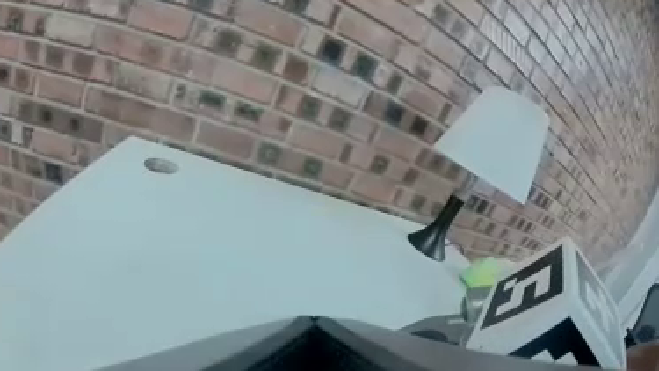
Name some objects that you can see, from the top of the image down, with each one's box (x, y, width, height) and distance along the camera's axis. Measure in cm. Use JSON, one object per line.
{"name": "white table lamp", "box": [408, 86, 140, 174], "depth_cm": 39.8}
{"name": "green object", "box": [459, 257, 56, 31], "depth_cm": 44.9}

